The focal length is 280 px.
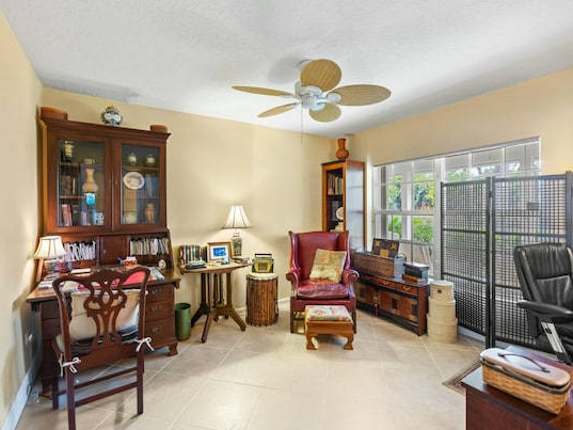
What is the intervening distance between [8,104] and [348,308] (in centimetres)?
328

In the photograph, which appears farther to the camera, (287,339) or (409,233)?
(409,233)

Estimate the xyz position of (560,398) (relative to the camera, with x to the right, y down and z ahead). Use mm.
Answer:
(989, 661, 1033)

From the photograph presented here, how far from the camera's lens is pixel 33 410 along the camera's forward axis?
1955 millimetres

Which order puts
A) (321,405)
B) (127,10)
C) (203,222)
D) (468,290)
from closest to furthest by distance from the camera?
1. (127,10)
2. (321,405)
3. (468,290)
4. (203,222)

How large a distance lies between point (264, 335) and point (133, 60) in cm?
289

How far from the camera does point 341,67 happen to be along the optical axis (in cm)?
236

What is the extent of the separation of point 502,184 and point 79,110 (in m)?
4.22

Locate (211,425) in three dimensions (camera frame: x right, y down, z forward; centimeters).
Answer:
(-48, 136, 183)

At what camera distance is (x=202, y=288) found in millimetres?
3465

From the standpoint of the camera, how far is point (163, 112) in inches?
130

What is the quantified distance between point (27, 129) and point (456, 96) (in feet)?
13.0

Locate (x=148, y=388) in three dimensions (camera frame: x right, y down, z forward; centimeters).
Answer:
(-108, 136, 221)

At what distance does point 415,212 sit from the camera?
3745mm

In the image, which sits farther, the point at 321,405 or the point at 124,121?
the point at 124,121

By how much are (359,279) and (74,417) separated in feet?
10.4

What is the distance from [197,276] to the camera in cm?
355

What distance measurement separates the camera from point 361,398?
2.08 metres

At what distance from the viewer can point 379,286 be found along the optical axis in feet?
11.8

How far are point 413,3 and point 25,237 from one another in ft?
10.2

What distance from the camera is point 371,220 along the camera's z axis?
173 inches

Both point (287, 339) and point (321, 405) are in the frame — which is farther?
point (287, 339)

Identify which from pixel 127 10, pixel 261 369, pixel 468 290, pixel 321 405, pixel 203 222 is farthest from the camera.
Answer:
pixel 203 222
